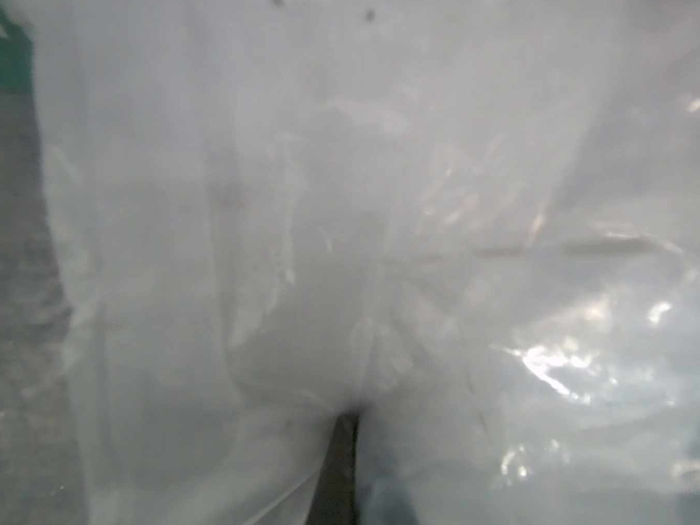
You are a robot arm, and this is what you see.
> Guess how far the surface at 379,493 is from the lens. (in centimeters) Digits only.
6.9
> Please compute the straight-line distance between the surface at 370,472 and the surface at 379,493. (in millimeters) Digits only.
40
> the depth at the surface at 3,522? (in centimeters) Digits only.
13.4
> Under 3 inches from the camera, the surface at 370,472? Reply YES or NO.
NO.
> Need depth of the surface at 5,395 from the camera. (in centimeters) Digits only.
12.8
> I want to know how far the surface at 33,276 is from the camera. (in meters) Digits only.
0.123
